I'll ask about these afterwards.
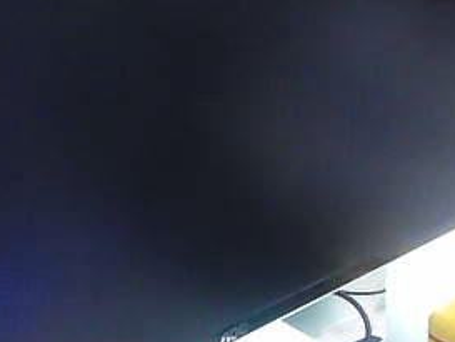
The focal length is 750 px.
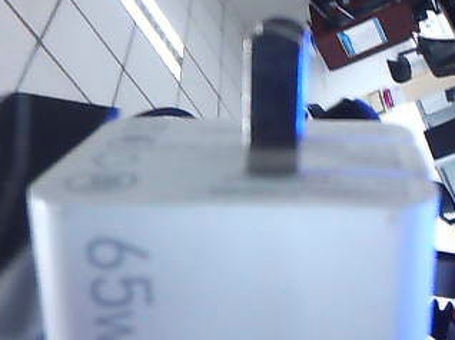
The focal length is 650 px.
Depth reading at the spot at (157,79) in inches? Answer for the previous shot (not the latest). 15.9
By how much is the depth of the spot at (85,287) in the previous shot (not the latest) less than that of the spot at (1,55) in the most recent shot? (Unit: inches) 107.9
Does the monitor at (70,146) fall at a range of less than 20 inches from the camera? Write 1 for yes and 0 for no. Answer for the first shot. 1
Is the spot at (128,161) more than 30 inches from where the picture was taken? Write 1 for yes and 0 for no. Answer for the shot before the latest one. 0
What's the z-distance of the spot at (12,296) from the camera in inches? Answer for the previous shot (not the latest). 15.3
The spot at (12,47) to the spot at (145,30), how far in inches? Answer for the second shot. 59.0
